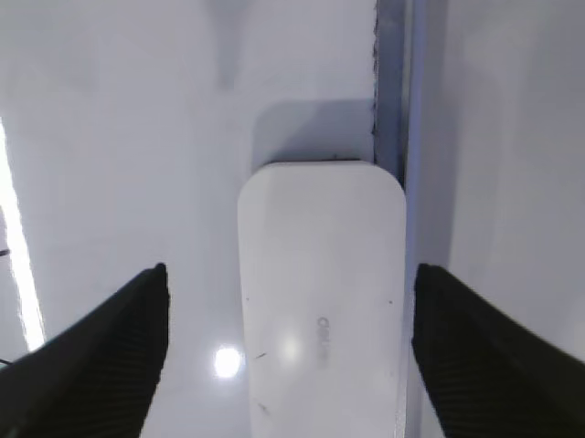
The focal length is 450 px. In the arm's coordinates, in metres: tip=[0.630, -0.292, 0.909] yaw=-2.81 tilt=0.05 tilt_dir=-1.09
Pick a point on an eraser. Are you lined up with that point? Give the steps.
Eraser: at (320, 302)
Spot straight below the gripper: (288, 228)
Gap right in the picture ≈ 0.011 m
Gap up in the picture ≈ -0.028 m
Picture right, in the arm's axes = (cos(yaw), sin(yaw)) = (cos(-2.81), sin(-2.81)) = (-0.946, -0.326)
Picture up, in the arm's axes = (-sin(yaw), cos(yaw)) = (0.326, -0.946)
Move = gap right × picture right + gap up × picture up = 0.011 × (-0.946, -0.326) + (-0.028) × (0.326, -0.946) = (-0.020, 0.023) m
New position = tip + move = (0.630, -0.292) + (-0.020, 0.023) = (0.610, -0.269) m
Length of the move = √((-0.020)² + 0.023²) = 0.030 m
Lined up (within 0.02 m)? 0.030 ≥ 0.02, so no
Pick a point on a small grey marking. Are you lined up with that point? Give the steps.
Small grey marking: at (322, 325)
Spot straight below the gripper: (288, 228)
Gap right in the picture ≈ 0.012 m
Gap up in the picture ≈ -0.039 m
Picture right, in the arm's axes = (cos(yaw), sin(yaw)) = (cos(-2.81), sin(-2.81)) = (-0.946, -0.326)
Picture up, in the arm's axes = (-sin(yaw), cos(yaw)) = (0.326, -0.946)
Move = gap right × picture right + gap up × picture up = 0.012 × (-0.946, -0.326) + (-0.039) × (0.326, -0.946) = (-0.024, 0.033) m
New position = tip + move = (0.630, -0.292) + (-0.024, 0.033) = (0.606, -0.259) m
Length of the move = √((-0.024)² + 0.033²) = 0.041 m
Lined up (within 0.02 m)? 0.041 ≥ 0.02, so no
